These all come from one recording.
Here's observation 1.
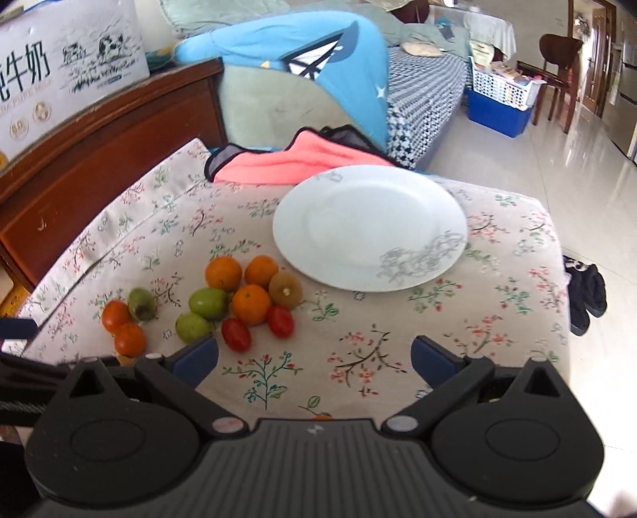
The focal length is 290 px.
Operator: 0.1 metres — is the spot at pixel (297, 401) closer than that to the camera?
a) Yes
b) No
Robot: b
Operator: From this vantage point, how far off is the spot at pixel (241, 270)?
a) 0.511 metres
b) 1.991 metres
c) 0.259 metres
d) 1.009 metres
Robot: c
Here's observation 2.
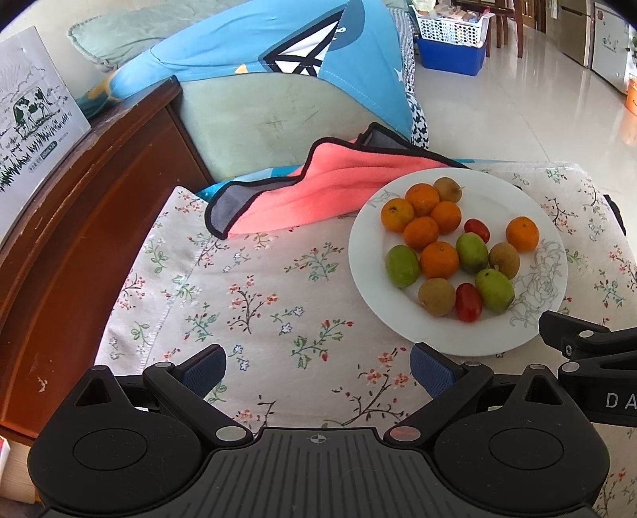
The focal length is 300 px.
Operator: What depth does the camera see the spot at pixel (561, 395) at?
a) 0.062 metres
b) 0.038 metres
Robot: a
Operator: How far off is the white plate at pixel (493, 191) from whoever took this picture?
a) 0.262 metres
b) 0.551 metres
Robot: a
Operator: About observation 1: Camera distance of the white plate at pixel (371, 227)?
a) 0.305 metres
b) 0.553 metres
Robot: a
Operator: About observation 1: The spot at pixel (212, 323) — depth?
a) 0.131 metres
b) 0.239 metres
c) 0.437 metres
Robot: b
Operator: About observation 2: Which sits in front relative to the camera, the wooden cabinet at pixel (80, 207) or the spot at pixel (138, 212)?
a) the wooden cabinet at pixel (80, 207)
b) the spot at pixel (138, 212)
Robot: a
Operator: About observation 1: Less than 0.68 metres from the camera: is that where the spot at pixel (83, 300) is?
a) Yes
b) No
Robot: a
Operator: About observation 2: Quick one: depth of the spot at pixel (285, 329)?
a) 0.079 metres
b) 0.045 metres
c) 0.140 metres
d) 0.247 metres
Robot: d
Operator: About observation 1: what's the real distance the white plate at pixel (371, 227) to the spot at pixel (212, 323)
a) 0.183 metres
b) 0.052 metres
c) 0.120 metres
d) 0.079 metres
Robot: a
